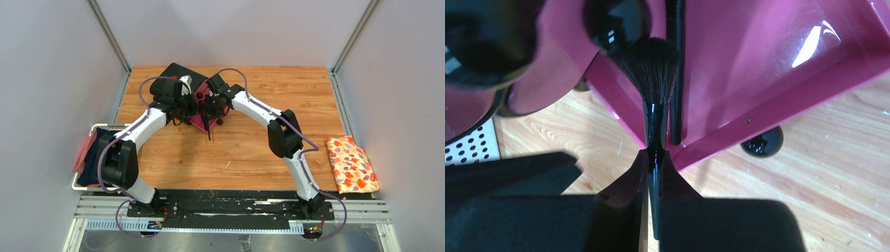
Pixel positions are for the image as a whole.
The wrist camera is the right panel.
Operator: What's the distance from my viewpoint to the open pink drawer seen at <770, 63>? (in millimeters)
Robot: ~160 millimeters
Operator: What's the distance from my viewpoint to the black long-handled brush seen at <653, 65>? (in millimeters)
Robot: ~105 millimeters
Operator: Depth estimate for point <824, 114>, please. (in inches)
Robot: ~6.3 inches
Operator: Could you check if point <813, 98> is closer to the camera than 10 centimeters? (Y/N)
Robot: N
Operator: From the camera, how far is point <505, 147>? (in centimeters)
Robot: ~39.2 centimeters
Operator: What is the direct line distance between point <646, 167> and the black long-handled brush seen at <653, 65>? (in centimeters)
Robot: ~4.8 centimeters
